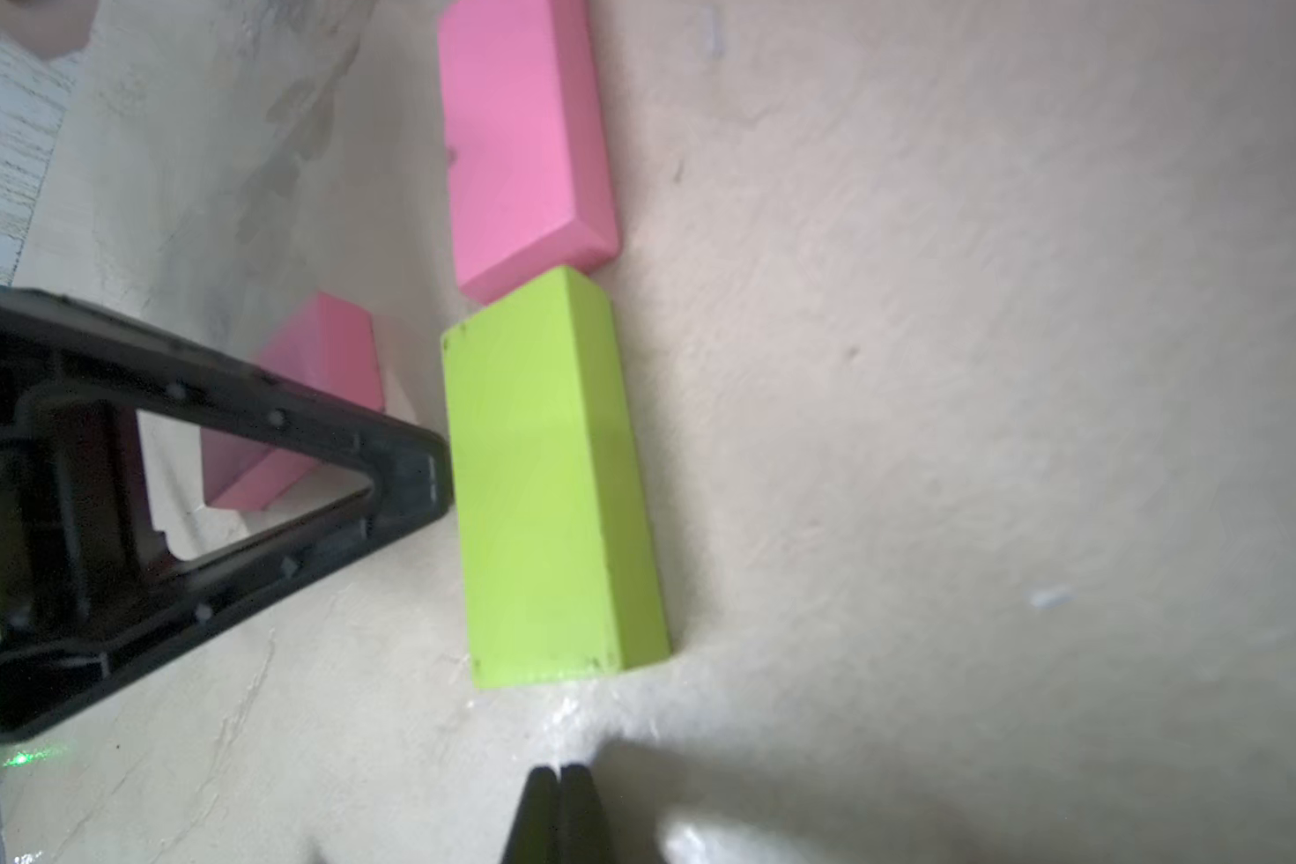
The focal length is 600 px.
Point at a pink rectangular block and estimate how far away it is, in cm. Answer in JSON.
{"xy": [521, 96], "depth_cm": 10.8}
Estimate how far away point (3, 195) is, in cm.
43.8
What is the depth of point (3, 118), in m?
0.418
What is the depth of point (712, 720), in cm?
8.9
